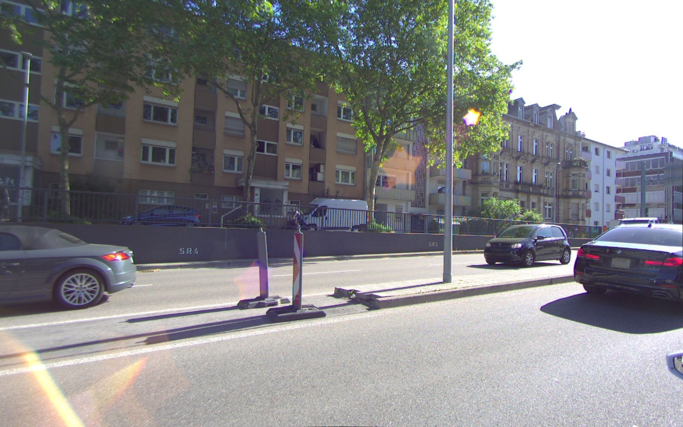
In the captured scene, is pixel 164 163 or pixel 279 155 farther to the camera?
pixel 279 155

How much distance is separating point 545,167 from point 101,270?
174ft

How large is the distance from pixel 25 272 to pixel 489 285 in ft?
26.5

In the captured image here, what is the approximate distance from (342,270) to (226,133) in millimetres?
19514

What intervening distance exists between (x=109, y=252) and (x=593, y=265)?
27.5 ft

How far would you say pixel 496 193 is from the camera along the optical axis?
39.1m

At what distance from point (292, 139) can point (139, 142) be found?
39.6ft

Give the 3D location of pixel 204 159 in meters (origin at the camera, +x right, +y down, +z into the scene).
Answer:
(-10.83, -4.23, 27.03)

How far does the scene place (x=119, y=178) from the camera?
22.9 meters

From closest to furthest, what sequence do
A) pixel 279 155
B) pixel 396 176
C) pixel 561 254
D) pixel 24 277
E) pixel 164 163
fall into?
pixel 24 277
pixel 561 254
pixel 164 163
pixel 279 155
pixel 396 176

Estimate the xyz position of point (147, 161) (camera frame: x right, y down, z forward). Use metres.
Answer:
(-13.35, -3.58, 23.74)

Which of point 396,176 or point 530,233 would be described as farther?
point 396,176

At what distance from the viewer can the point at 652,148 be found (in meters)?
72.7

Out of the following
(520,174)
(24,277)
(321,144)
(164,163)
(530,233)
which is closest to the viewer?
(24,277)

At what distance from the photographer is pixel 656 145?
73151 mm

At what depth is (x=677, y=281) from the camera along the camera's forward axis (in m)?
5.30

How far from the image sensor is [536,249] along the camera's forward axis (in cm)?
1245

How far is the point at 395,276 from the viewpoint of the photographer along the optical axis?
29.5ft

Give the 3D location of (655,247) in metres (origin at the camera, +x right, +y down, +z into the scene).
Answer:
(4.94, 0.48, 5.55)

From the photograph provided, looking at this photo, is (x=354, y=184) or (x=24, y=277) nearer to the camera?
(x=24, y=277)

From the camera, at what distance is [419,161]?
3602 centimetres

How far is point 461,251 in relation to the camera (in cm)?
1906

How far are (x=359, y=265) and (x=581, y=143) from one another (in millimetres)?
56859
